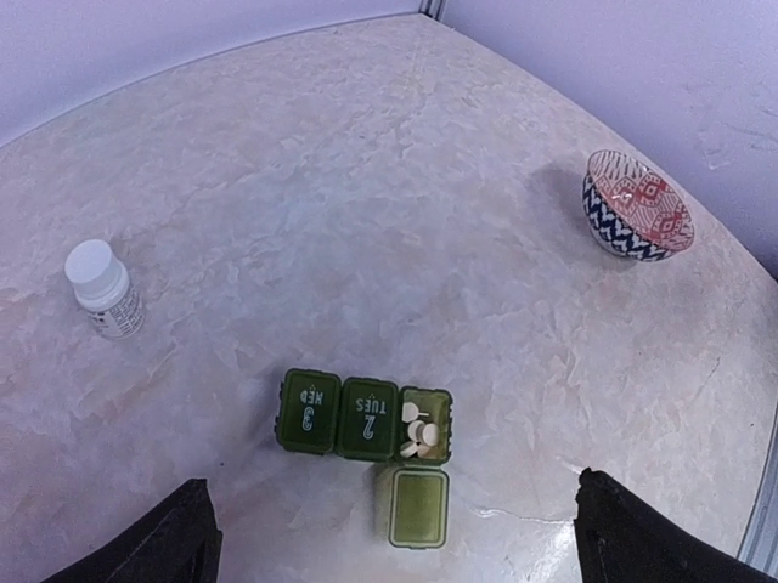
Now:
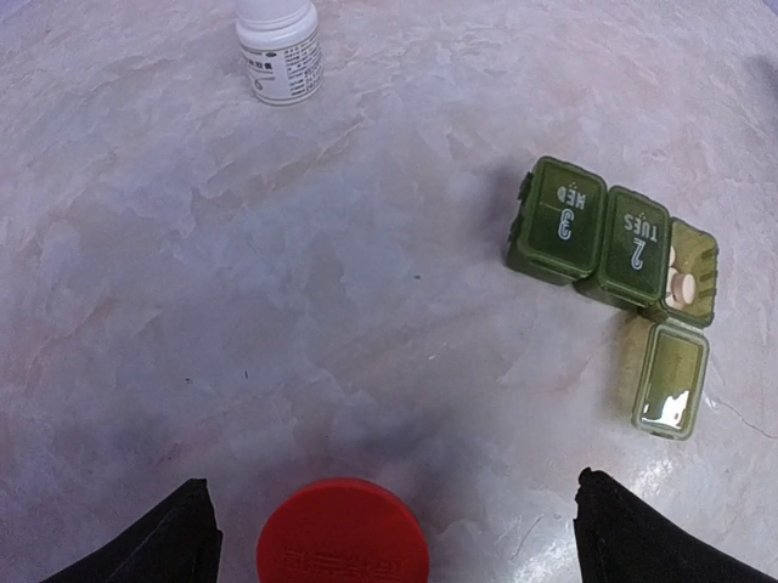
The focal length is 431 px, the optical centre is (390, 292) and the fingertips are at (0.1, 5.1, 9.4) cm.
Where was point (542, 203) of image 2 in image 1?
[289, 406]
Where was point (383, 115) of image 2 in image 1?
[189, 340]
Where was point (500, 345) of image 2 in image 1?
[286, 502]
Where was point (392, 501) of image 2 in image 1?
out of view
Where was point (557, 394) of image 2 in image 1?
[334, 529]
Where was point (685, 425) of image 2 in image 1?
[438, 537]
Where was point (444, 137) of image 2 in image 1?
[233, 352]
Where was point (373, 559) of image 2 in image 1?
out of view
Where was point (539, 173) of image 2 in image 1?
[287, 383]
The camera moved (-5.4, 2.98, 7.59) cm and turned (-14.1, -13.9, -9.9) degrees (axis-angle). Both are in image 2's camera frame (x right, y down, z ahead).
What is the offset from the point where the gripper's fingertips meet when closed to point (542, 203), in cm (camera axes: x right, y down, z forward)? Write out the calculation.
Match in image 1: (289, 406)
Lens distortion: too large to triangulate
Depth ≈ 13.7 cm
Right of the camera ≈ 5.1 cm
Down from the camera ≈ -3.0 cm
From the fingertips = (right, down, depth) - fingertips = (5.1, -3.0, 13.7) - (0.1, 5.1, 9.4) = (5.0, -8.1, 4.3) cm
If I closed now, would that point be between the fingertips? no
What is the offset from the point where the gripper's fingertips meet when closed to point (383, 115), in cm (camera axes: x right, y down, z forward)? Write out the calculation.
Match in image 1: (189, 340)
Lens distortion: too large to triangulate
Depth ≈ 17.7 cm
Right of the camera ≈ -0.3 cm
Down from the camera ≈ -7.7 cm
From the fingertips = (right, down, depth) - fingertips = (-0.3, -7.7, 17.7) - (0.1, 5.1, 9.4) = (-0.4, -12.8, 8.3) cm
If I closed now, would that point be between the fingertips? no
